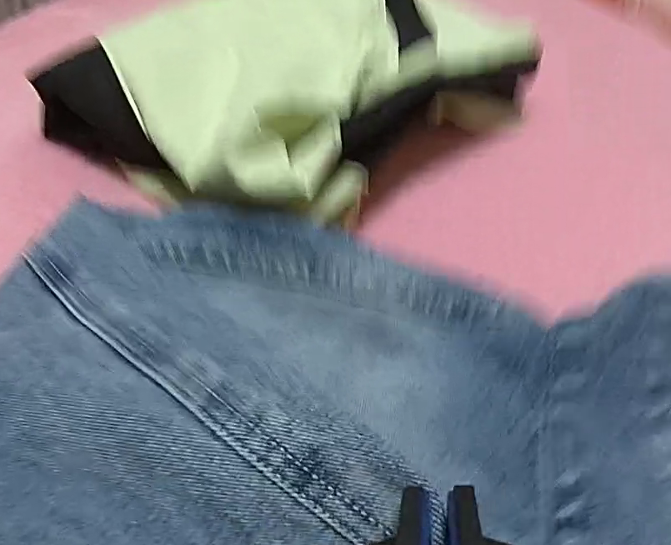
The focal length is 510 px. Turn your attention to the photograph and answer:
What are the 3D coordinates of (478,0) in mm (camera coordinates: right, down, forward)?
(196, -433, 695)

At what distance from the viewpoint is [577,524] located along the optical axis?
0.160 meters

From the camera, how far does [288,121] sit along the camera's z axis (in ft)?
0.896

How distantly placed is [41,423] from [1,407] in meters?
0.027

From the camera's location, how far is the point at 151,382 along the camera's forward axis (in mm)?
189

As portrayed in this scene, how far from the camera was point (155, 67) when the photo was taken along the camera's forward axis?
306mm

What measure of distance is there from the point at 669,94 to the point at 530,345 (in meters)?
0.535

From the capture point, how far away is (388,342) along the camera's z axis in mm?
215

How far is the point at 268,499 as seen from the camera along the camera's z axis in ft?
0.503

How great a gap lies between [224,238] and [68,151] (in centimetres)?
21.0

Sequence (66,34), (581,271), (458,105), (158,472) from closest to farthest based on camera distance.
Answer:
(158,472) < (581,271) < (458,105) < (66,34)

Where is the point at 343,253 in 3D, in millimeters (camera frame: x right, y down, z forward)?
(4, -9, 245)

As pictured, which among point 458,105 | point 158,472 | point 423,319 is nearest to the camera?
point 158,472

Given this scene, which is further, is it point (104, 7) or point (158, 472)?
point (104, 7)

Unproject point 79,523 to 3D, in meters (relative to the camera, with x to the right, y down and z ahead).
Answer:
(-0.097, 0.083, 0.151)

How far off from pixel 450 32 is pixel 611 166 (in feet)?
0.560

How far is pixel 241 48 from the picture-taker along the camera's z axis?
1.087ft

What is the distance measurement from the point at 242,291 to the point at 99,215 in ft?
0.349

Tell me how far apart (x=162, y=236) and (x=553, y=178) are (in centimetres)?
26.6

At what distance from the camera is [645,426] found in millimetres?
190

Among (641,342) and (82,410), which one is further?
(641,342)

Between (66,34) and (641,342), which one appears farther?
(66,34)

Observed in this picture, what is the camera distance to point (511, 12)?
666 mm
